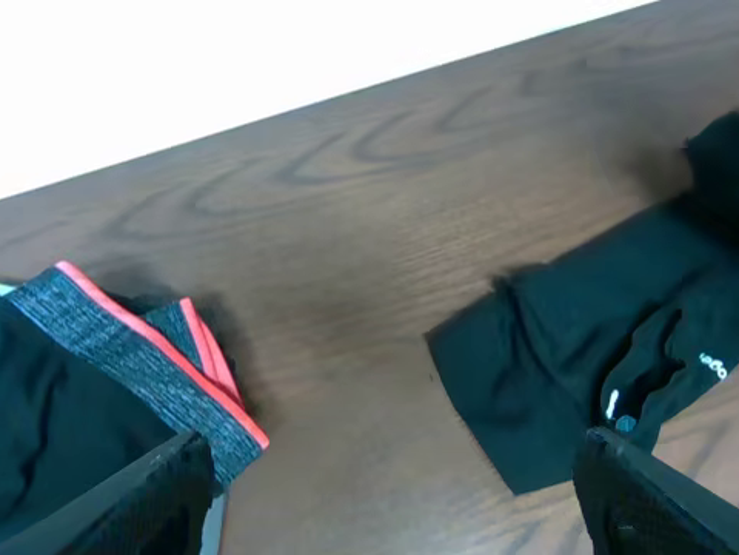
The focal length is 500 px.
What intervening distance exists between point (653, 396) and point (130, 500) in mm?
450

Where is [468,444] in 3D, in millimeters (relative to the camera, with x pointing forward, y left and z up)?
(430, -87, -145)

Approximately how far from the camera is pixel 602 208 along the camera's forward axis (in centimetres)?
54.7

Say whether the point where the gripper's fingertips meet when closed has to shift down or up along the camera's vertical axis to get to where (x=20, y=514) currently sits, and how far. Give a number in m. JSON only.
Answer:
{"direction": "down", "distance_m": 0.099}

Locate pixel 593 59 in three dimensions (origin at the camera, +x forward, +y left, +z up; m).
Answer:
(0.670, -0.309, 0.300)

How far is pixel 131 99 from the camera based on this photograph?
547mm

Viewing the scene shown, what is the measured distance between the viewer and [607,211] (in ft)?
1.79

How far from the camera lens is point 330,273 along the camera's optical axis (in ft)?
1.71

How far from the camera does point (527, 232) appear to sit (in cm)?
53.7

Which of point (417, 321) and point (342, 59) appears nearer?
point (417, 321)

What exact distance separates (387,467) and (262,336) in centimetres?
17.1

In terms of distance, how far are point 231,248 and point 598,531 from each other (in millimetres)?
501

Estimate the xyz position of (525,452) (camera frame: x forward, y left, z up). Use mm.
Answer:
(402, -128, -143)

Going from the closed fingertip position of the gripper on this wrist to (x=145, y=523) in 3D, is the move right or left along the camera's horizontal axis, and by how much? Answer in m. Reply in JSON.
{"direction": "left", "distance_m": 0.037}

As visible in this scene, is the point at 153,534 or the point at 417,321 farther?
the point at 417,321

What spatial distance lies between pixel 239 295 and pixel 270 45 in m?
0.28

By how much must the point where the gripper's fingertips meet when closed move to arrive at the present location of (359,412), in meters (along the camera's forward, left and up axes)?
(0.355, 0.012, -0.087)

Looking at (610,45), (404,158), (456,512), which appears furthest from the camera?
(610,45)

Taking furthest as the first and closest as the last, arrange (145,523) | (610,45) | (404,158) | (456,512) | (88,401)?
1. (610,45)
2. (404,158)
3. (456,512)
4. (88,401)
5. (145,523)

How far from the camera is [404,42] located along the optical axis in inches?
24.42

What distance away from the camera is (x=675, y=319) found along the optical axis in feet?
1.49

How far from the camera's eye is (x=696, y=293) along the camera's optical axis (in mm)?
471

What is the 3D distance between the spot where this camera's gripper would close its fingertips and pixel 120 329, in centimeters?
32.9

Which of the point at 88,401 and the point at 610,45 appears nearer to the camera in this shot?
the point at 88,401

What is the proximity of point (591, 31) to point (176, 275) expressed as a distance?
65.1 cm

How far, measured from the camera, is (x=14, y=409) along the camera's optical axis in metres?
0.32

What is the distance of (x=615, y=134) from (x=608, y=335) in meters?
0.28
